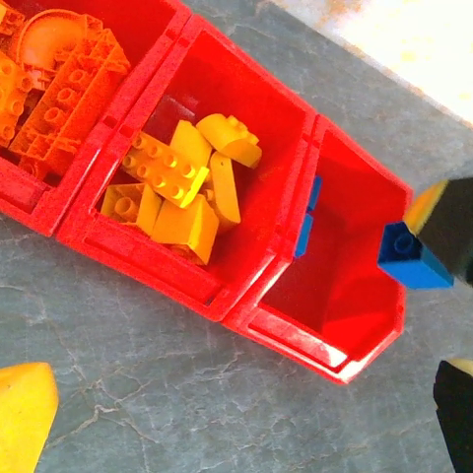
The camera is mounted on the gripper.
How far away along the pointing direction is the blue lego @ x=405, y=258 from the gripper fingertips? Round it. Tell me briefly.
14 cm from the fingertips.
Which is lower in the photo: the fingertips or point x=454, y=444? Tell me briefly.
Point x=454, y=444 is lower in the photo.
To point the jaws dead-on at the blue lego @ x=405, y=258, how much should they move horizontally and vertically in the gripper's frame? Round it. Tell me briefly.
Shift 10 cm right and 5 cm down.
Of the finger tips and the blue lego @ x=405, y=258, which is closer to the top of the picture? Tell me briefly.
The blue lego @ x=405, y=258 is nearer the top of the picture than the finger tips.
